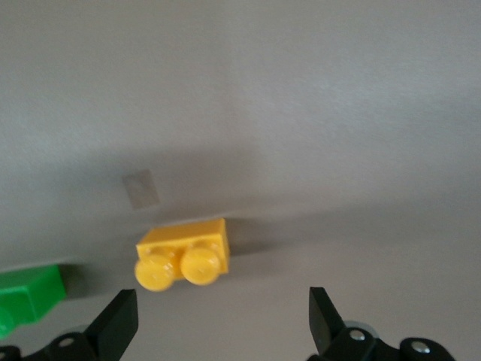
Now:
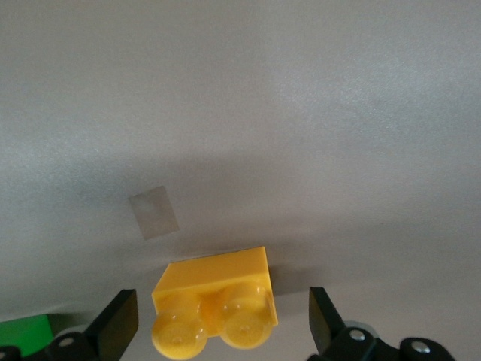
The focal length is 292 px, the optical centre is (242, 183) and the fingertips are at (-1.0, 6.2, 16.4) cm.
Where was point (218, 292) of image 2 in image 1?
[185, 246]
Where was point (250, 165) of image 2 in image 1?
[215, 156]
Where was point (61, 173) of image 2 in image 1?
[71, 156]
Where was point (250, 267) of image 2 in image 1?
[210, 231]
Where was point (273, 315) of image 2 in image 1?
[223, 264]
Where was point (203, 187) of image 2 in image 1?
[179, 171]
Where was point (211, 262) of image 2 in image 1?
[182, 227]
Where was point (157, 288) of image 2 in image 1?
[141, 242]
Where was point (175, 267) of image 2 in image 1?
[156, 230]
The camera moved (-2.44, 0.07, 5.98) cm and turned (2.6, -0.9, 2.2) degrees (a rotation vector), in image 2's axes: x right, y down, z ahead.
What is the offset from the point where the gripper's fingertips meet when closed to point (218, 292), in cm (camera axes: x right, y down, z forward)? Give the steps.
In image 1: (185, 246)
Lens distortion: small
With the camera's turn undone = (185, 246) rotated by (-2.6, 0.9, -2.2) degrees = (192, 262)
Shift in y = 262 - 292 = -30 px
Pixels from centre = 262 - 183 = 79 px
Depth = (focal length * move down - pixels from centre * move ahead) / shift = (292 * 0.07 - 79 * 5.98) / (-30) = (20.44 - 472.42) / (-30) = -451.98 / (-30) = 15.1 cm
Right of the camera = (x - centre x) * depth / focal length = (218 - 242) * 15.1 / 292 = -1.2 cm
Down from the camera = (y - centre y) * depth / focal length = (292 - 183) * 15.1 / 292 = 5.6 cm
From the fingertips = (right, down, depth) - fingertips = (-1.2, 5.6, 15.1) - (-1.0, 6.2, 16.4) = (-0.2, -0.6, -1.3) cm
Is that point where the fingertips would close? yes
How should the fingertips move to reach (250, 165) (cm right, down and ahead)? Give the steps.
In image 1: (215, 156)
Lens distortion: small
With the camera's turn undone = (215, 156) rotated by (-2.6, 0.9, -2.2) degrees = (219, 170)
Shift in x = 219 - 250 = -31 px
Pixels from centre = 219 - 242 = -23 px
Depth = (focal length * move right - pixels from centre * move ahead) / shift = (292 * (-2.44) - (-23) * 5.98) / (-31) = (-712.48 - (-137.54)) / (-31) = -574.94 / (-31) = 18.5 cm
Right of the camera = (x - centre x) * depth / focal length = (250 - 242) * 18.5 / 292 = 0.5 cm
Down from the camera = (y - centre y) * depth / focal length = (165 - 183) * 18.5 / 292 = -1.1 cm
From the fingertips = (right, down, depth) - fingertips = (0.5, -1.1, 18.5) - (-1.0, 6.2, 16.4) = (1.5, -7.3, 2.1) cm
Is that point where the fingertips would close? no
